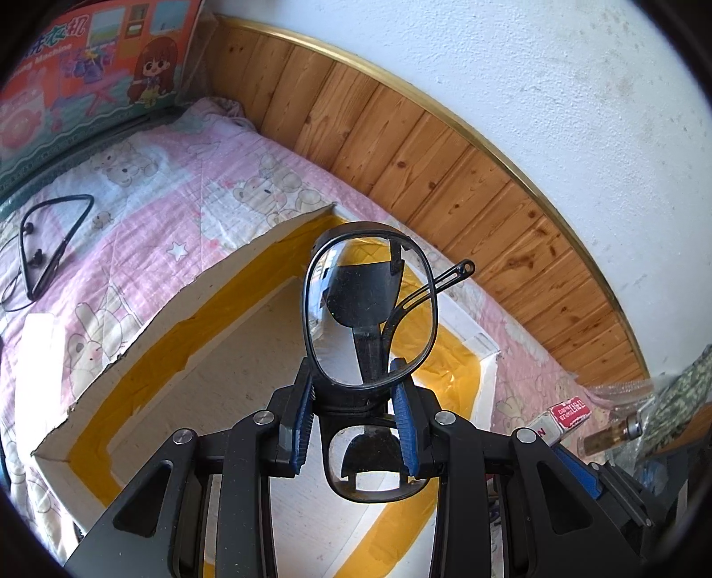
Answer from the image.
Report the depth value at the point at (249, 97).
That's 17.0 in.
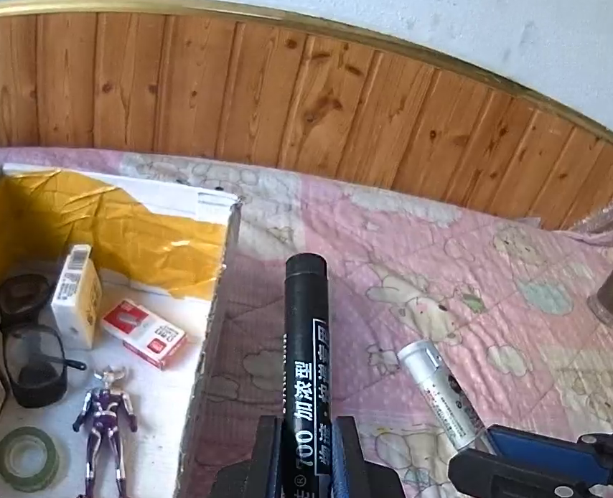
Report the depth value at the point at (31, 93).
That's 20.4 in.
